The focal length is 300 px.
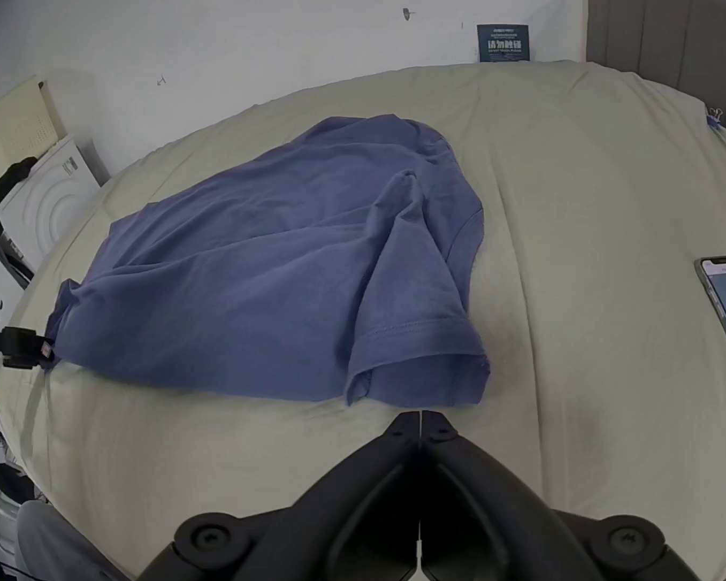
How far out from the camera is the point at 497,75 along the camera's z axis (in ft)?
1.689

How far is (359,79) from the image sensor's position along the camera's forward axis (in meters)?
0.786

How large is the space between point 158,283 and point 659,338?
0.433 metres

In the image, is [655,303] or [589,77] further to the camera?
[589,77]

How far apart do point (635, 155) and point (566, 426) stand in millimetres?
337

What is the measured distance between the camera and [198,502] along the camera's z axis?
0.528ft

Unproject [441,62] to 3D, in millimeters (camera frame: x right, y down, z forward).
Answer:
(224, -767, 806)

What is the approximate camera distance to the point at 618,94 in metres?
0.339

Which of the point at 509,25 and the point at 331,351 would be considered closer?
the point at 331,351

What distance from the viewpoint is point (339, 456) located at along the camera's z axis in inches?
6.21

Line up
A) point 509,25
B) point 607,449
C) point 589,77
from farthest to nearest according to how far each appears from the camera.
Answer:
1. point 509,25
2. point 589,77
3. point 607,449

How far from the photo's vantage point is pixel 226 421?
195 millimetres

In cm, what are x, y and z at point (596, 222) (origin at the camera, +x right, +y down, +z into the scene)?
(19.6, -5.9, 20.0)

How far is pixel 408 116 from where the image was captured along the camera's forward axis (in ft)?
1.377

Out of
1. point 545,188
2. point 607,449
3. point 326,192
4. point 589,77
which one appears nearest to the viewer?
point 607,449

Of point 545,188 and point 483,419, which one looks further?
point 545,188

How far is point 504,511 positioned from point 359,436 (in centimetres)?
12.1

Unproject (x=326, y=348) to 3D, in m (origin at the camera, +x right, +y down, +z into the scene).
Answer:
(-0.024, 0.037, 0.195)

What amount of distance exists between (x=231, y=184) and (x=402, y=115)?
10.97 inches

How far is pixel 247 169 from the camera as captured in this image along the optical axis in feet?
1.320

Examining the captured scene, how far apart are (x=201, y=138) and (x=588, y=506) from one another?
3.557 feet

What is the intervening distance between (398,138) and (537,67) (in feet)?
1.940

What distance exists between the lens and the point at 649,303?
0.147 meters
